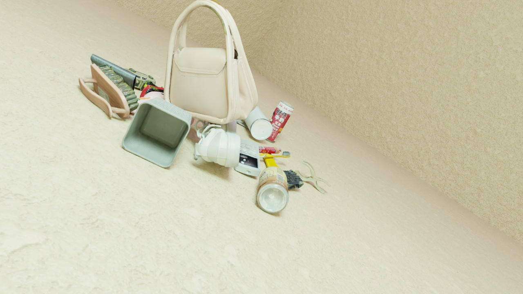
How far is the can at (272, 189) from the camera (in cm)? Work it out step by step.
Opposite edges: (272, 166), (272, 213)
Actual span across the line of sight ≈ 9.2 cm
Span in pixels = 213 - 166 = 47 px
Focal length ≈ 370 px
Distance = focal length · actual span / span in pixels = 370 · 9.2 / 47 = 72.4 cm
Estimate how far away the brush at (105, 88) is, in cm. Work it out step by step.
Opposite edges: (87, 78), (125, 118)
Actual span across the line of sight ≈ 11.1 cm
Span in pixels = √((125 - 87)² + (118 - 78)²) = 55 px
Distance = focal length · actual span / span in pixels = 370 · 11.1 / 55 = 74.7 cm
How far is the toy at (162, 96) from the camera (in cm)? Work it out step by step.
Opposite edges: (139, 97), (194, 120)
Actual span across the line of sight ≈ 13.1 cm
Span in pixels = √((194 - 139)² + (120 - 97)²) = 60 px
Distance = focal length · actual span / span in pixels = 370 · 13.1 / 60 = 80.8 cm
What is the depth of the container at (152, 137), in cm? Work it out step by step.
Opposite edges: (171, 103), (144, 159)
Actual span across the line of sight ≈ 11.1 cm
Span in pixels = √((171 - 144)² + (159 - 103)²) = 62 px
Distance = focal length · actual span / span in pixels = 370 · 11.1 / 62 = 66.2 cm
